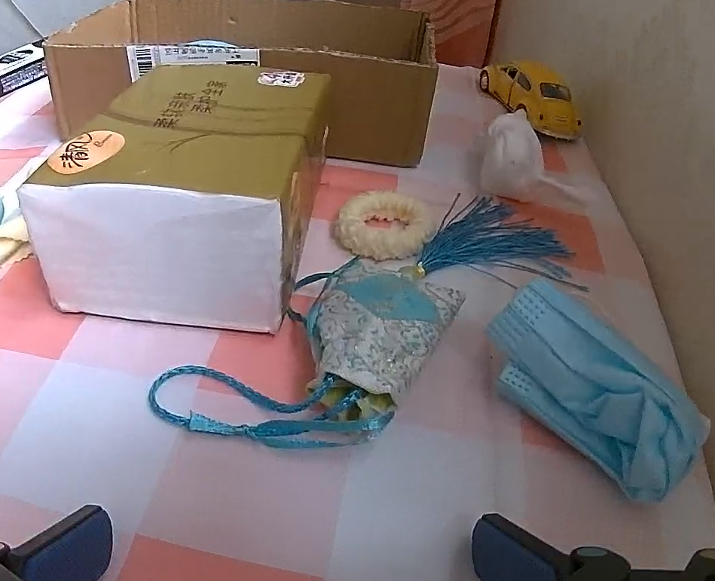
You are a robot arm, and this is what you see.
**closer to camera: the cream scrunchie at (383, 224) or the gold-wrapped tissue pack at (178, 216)?**
the gold-wrapped tissue pack

**Which has more distance from the camera: the blue patterned sachet at (386, 337) or the open cardboard box at (377, 108)?**
the open cardboard box

**Who's farther from the camera here, the folded blue face mask at (597, 389) or the point at (236, 542)?**
the folded blue face mask at (597, 389)

**the point at (163, 275) vs the point at (255, 538), which is further away**
the point at (163, 275)

**Order the point at (518, 142) and the point at (624, 471) by distance to the camera: which is closest?**
the point at (624, 471)

**So how far away from us is the point at (484, 559) in this picture (cm)?**
12.5 centimeters

**Please report the distance between the lens and the point at (4, 114). [cm]**
36.8 centimeters

**Can you measure the cream scrunchie at (383, 224) to the folded blue face mask at (597, 389) (cm)?**
13.3 centimeters

